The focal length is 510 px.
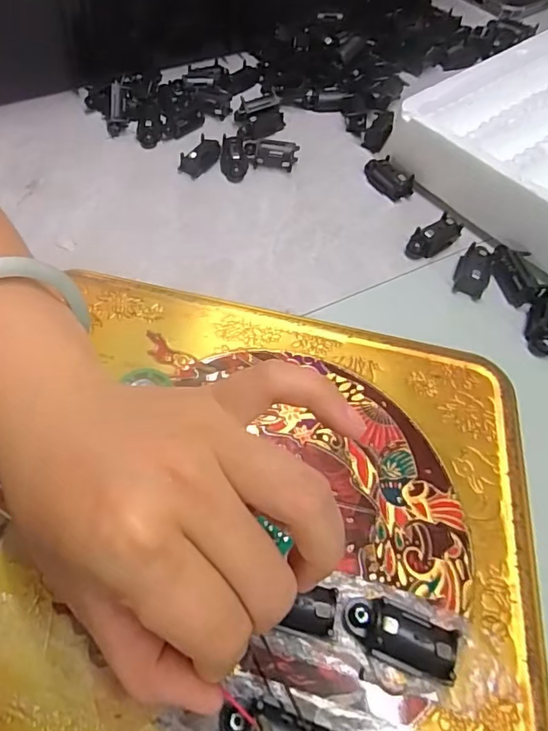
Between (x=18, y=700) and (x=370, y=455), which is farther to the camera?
(x=370, y=455)

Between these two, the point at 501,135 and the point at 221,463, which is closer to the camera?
the point at 221,463

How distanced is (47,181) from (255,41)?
0.688 ft

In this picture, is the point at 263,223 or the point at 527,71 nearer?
the point at 263,223

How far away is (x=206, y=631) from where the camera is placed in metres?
0.14

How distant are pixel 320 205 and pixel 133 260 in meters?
0.12

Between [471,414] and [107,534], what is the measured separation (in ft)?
0.57

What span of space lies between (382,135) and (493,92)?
0.269ft

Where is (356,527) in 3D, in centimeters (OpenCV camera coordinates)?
(3.0, 6.0, 21.6)

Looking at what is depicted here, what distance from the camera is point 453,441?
0.786 ft

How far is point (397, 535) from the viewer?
21.6 centimetres

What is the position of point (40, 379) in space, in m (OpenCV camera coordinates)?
(-0.084, 0.005, 0.177)

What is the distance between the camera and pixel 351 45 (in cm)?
37.6

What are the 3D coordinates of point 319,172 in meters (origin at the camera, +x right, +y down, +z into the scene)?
(0.031, -0.134, 0.338)

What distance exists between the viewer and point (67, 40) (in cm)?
34.8

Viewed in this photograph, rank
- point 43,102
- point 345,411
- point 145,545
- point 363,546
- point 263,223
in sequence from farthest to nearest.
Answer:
point 43,102, point 263,223, point 363,546, point 345,411, point 145,545

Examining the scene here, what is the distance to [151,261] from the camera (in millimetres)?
288

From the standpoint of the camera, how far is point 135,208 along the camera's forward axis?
30.7cm

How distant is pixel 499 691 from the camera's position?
199 mm

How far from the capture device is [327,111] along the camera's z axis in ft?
1.21

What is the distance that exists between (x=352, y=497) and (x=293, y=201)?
0.19m

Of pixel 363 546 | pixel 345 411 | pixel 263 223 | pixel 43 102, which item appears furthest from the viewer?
pixel 43 102

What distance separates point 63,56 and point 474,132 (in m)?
0.31
